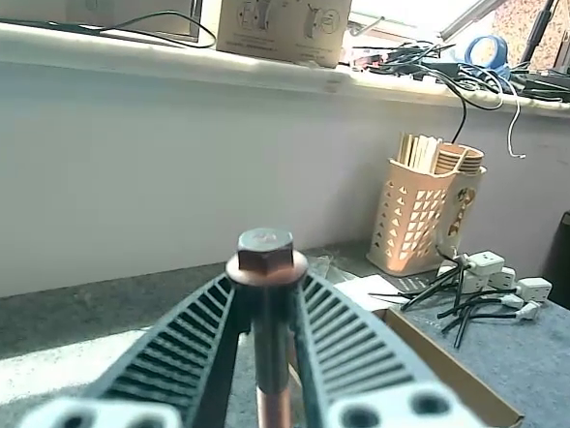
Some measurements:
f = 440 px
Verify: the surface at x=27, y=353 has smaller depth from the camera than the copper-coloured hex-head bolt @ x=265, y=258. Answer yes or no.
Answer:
no
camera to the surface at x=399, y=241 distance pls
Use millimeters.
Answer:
645 mm
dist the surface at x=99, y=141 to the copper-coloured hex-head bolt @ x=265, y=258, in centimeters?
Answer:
40 cm
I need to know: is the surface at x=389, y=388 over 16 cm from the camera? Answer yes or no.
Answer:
no
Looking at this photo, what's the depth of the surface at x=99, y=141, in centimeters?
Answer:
45 cm
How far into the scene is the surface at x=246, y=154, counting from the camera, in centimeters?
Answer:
56 cm
